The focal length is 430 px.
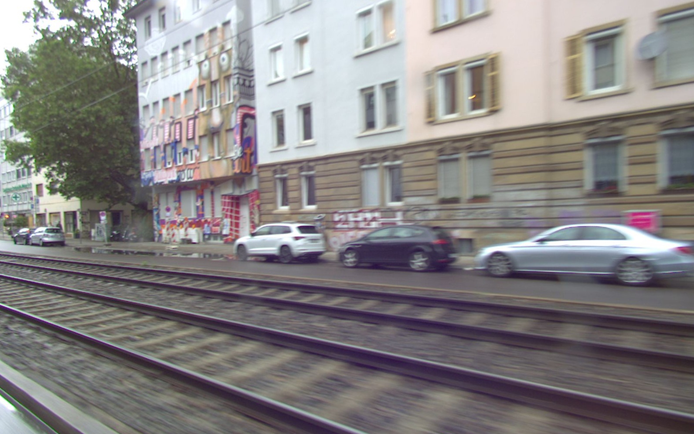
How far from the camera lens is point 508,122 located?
50.7 ft

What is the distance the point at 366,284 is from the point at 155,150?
2812 cm

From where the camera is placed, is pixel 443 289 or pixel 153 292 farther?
pixel 153 292

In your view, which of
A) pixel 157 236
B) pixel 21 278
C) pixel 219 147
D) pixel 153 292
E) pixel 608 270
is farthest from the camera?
pixel 157 236

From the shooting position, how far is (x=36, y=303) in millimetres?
8726

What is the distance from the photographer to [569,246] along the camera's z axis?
35.8 feet

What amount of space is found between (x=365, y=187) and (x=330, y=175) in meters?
1.86

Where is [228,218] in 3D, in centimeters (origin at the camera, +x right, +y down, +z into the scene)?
(-791, 8, 2842)

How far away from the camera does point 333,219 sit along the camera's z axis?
2024 centimetres

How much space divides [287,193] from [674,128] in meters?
15.3

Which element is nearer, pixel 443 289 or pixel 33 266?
pixel 443 289

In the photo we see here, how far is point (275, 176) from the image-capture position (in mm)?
22839

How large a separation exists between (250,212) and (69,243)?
23.8 metres

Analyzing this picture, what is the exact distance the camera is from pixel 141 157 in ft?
109

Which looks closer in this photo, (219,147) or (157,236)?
(219,147)

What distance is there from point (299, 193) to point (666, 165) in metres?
14.4

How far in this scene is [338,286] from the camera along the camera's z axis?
28.2ft

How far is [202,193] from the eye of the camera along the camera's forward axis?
99.6 feet

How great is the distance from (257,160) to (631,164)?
16553 millimetres

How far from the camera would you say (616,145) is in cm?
1418

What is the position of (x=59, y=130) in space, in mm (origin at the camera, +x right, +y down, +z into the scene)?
(-22847, -6705, 33133)

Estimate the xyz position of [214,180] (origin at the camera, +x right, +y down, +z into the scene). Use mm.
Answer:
(-8851, -2350, 28531)

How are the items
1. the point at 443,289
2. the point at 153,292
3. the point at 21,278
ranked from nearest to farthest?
the point at 443,289, the point at 153,292, the point at 21,278
